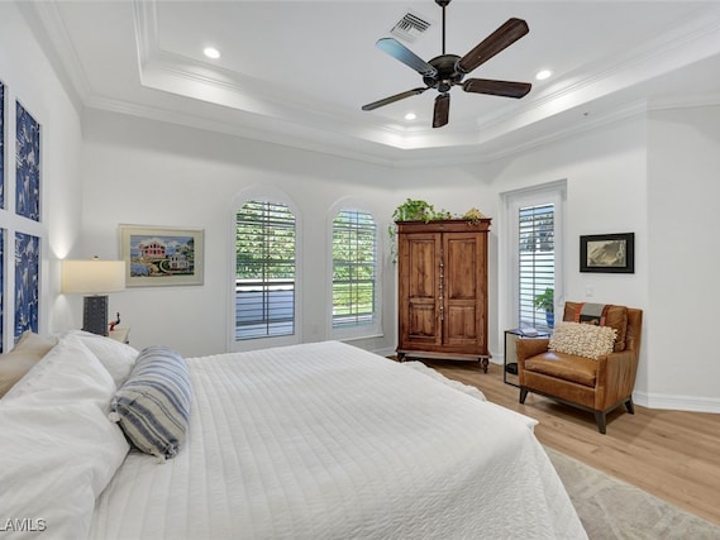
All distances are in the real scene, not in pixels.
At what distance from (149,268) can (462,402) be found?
3.31 meters

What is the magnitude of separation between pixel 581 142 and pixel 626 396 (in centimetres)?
266

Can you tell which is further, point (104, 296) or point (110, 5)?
point (104, 296)

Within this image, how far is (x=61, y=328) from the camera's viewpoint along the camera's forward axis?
2.64 m

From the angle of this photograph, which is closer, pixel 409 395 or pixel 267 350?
pixel 409 395

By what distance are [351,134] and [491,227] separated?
2.28 meters

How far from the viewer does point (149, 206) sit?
3.57 m

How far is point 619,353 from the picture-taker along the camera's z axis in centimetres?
298

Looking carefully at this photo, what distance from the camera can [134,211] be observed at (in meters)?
3.50

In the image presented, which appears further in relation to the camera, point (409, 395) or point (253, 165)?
point (253, 165)

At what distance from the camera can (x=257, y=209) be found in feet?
13.7

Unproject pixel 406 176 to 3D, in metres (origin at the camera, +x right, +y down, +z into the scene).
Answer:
(0.71, -1.40, 5.22)

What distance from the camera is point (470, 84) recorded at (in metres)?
2.35

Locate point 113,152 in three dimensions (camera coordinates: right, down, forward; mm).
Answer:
(-2392, -1141, 3417)

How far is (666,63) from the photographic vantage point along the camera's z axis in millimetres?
2858

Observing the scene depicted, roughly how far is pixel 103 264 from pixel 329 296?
2560mm

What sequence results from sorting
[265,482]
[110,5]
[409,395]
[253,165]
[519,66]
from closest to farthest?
1. [265,482]
2. [409,395]
3. [110,5]
4. [519,66]
5. [253,165]

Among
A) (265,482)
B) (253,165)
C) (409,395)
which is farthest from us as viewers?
(253,165)

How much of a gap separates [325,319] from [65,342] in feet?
10.8

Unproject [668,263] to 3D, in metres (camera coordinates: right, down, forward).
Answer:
(2.92, -0.06, 3.28)

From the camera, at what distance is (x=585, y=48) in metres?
2.99

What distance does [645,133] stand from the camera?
3.31 metres

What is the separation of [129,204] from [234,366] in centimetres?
230
